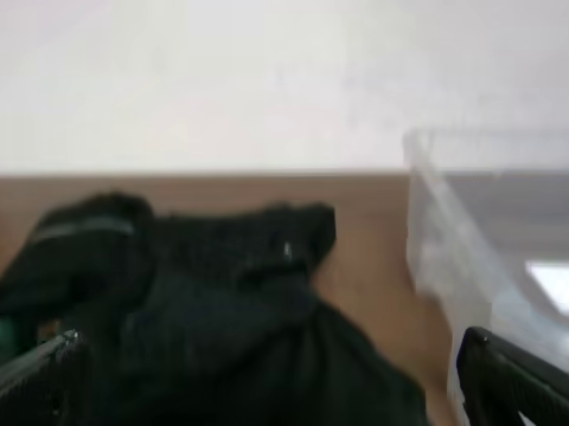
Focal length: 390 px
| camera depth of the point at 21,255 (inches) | 14 |
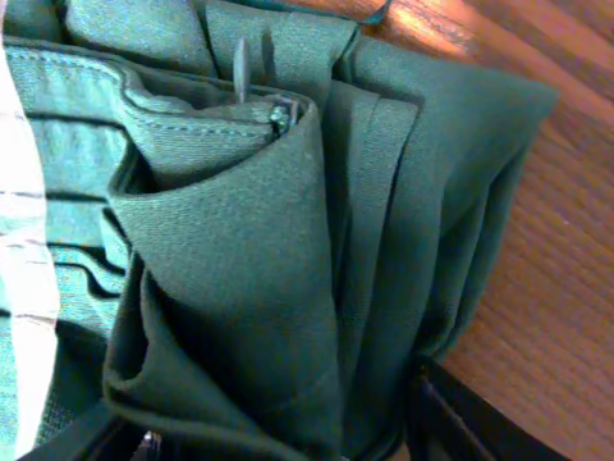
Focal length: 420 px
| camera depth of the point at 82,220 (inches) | 4 |
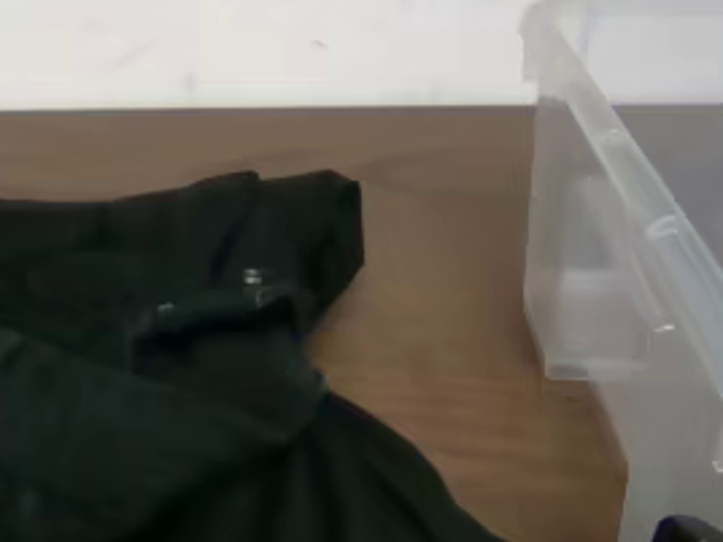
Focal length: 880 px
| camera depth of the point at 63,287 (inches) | 12 |
